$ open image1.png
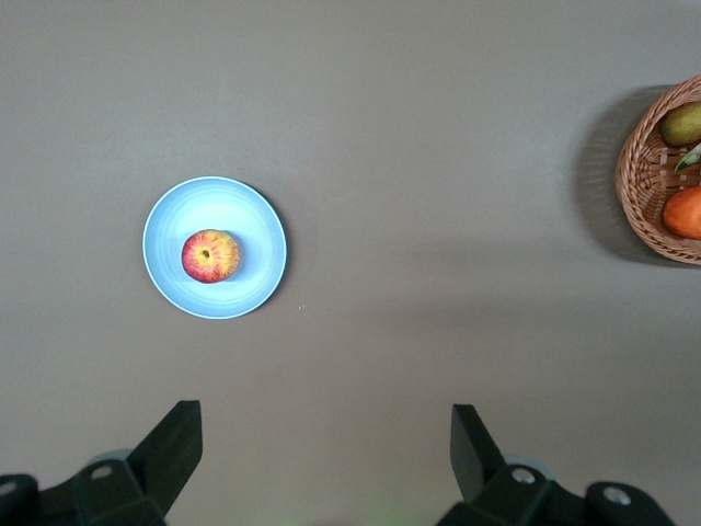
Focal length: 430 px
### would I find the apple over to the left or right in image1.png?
left

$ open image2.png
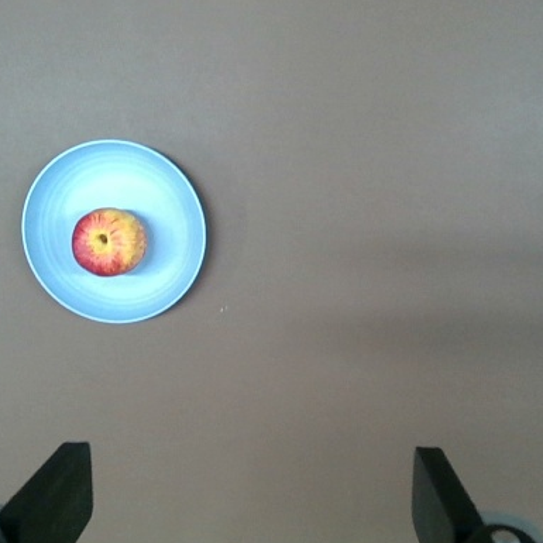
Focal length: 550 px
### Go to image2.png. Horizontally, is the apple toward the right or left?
left

